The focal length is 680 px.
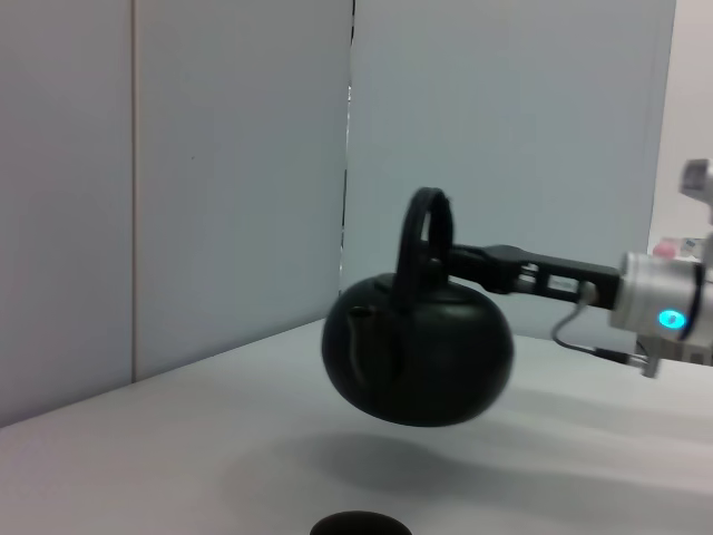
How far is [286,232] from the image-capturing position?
0.85 m

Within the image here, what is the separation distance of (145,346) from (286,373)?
0.14 m

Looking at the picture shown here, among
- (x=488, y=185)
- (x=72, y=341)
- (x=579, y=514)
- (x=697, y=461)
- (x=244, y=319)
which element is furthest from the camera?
(x=488, y=185)

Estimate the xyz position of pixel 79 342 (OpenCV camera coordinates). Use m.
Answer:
(-0.229, 0.062, 0.583)

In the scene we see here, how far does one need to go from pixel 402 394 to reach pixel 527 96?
58.4cm

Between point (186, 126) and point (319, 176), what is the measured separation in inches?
10.58

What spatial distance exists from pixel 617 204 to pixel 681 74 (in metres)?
1.60

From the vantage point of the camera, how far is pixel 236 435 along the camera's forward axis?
0.53m

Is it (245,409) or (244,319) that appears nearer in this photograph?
(245,409)

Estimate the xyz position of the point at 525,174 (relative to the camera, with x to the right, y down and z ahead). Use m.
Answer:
(0.226, -0.123, 0.874)

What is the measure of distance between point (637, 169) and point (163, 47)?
21.84 inches

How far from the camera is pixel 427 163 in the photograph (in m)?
0.93

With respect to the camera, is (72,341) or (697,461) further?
(72,341)

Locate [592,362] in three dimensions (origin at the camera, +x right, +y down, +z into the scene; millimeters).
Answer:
(274, 105, 772)

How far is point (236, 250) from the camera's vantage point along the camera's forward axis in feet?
2.51

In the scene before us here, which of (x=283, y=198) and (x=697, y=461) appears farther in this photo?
(x=283, y=198)

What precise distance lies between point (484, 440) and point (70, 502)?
11.77 inches

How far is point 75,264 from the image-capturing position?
569 mm

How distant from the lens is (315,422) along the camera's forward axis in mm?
557

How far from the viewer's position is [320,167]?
910mm

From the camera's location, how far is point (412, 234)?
0.39 meters

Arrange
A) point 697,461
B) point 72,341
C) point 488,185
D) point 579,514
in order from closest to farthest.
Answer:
1. point 579,514
2. point 697,461
3. point 72,341
4. point 488,185

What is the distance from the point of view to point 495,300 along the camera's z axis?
90.9 cm
